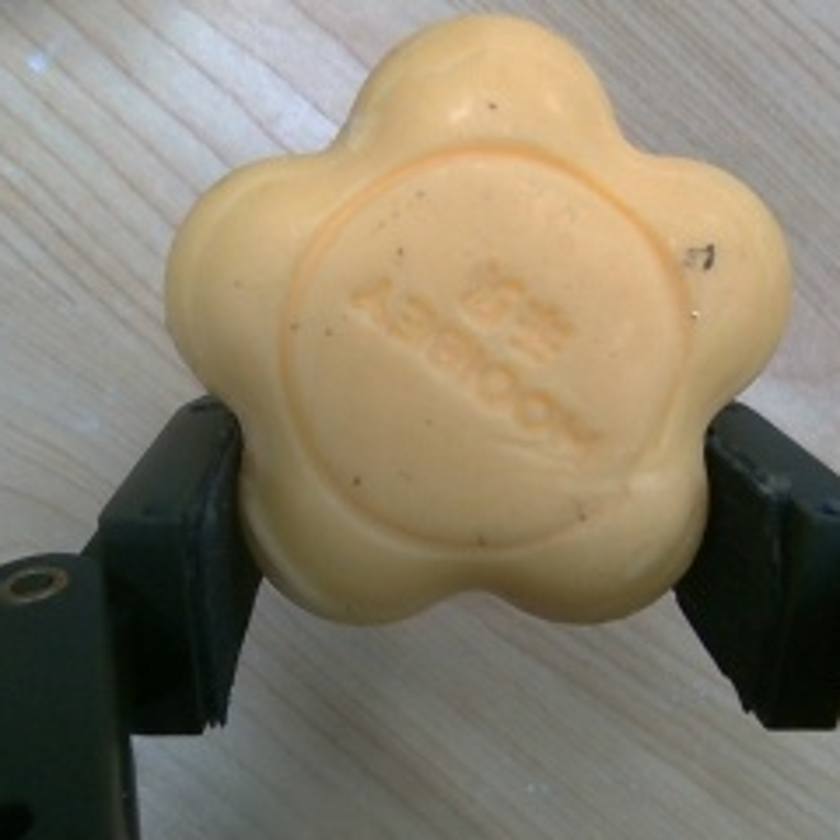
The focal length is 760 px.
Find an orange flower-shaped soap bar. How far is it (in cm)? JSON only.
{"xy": [481, 288], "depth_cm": 6.7}
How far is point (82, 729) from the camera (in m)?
0.052
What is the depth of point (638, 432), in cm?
7.0
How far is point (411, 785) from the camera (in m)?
0.143
